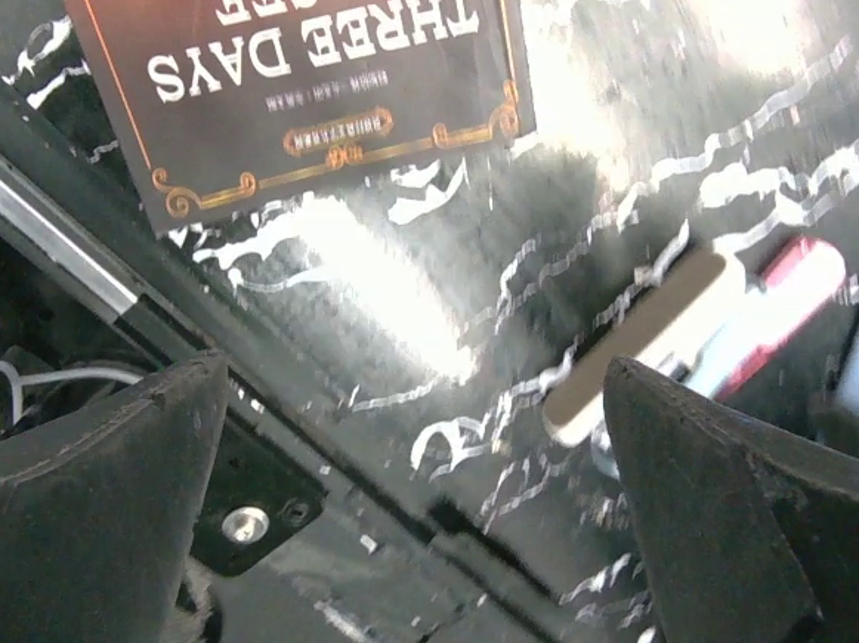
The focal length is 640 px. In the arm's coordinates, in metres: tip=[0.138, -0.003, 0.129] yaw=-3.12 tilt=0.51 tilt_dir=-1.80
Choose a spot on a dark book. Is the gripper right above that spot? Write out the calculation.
Dark book: pixel (280, 52)
Going straight down, the gripper lands at: (376, 231)
Offset right in the image ~ -0.032 m
Offset up in the image ~ 0.068 m
Image right, in the arm's axes = (cos(yaw), sin(yaw)) = (cos(-3.12), sin(-3.12)) = (-1.000, -0.022)
Image up, in the arm's axes = (-sin(yaw), cos(yaw)) = (0.022, -1.000)
Move = offset right * image right + offset up * image up = -0.032 * (-1.000, -0.022) + 0.068 * (0.022, -1.000) = (0.033, -0.067) m
New position = tip + move = (0.138, -0.003) + (0.033, -0.067) = (0.171, -0.070) m
Length of the move = sqrt(0.033**2 + (-0.067)**2) = 0.075 m
Lined up (within 0.02 m)? 0.075 >= 0.02, so no
